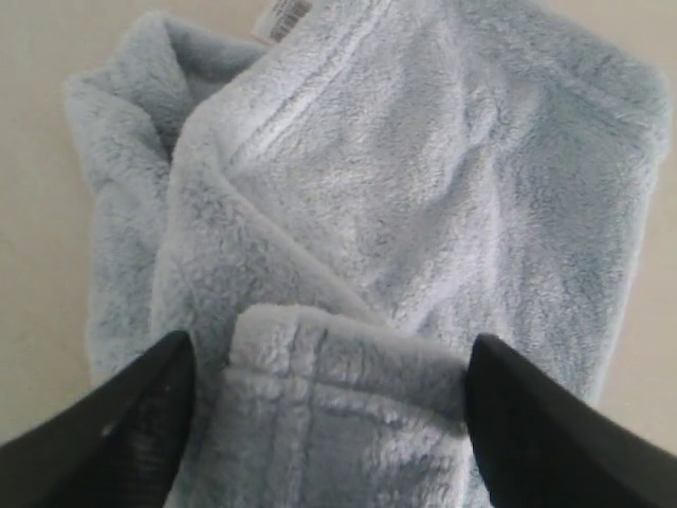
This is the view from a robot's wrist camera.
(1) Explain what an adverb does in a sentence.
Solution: An adverb modifies a verb, an adjective or another adverb, often telling how, when or where.
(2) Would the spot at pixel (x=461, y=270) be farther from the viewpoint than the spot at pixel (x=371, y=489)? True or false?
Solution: true
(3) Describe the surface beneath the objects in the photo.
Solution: A plain beige surface
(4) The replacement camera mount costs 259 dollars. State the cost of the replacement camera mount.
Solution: 259 dollars
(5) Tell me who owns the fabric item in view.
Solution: The photo can't show who owns the fabric item.
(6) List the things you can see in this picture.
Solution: A fuzzy blue-grey cloth with a small white tag, and two dark gripper fingers on a beige surface.
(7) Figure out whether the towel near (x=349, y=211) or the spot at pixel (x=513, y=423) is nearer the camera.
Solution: the spot at pixel (x=513, y=423)
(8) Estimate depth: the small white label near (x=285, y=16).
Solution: roughly 8.4 in
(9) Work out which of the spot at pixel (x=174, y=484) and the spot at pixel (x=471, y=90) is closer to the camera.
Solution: the spot at pixel (x=174, y=484)
